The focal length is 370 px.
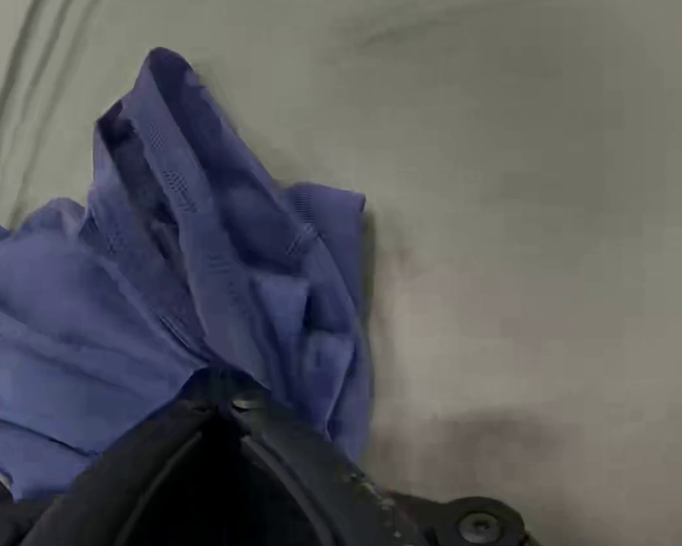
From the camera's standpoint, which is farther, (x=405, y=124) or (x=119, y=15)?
(x=119, y=15)

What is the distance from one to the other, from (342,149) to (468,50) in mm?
62

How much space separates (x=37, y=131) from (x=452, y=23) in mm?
276

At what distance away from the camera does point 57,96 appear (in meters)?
0.18

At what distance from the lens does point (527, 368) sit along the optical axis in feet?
0.36

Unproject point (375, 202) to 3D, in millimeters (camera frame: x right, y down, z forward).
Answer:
(12, -23, 123)

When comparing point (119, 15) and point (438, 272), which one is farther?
point (119, 15)

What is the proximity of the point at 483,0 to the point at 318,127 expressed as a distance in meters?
0.09

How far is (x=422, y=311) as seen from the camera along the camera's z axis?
12.0 centimetres

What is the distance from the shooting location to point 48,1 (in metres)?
0.21

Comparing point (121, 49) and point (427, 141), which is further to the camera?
point (121, 49)

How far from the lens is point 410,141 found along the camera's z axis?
0.402 feet

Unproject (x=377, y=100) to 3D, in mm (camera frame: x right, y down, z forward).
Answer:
(16, -62, 126)

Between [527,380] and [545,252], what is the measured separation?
0.04m

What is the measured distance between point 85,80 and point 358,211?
8.05 inches

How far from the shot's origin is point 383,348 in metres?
0.12

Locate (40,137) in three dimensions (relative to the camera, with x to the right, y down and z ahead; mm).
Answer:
(-209, -93, 185)

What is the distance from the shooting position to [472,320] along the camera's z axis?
0.12 metres

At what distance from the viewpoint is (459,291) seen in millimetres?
117

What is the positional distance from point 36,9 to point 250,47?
333 mm

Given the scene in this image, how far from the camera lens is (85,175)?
0.17 metres
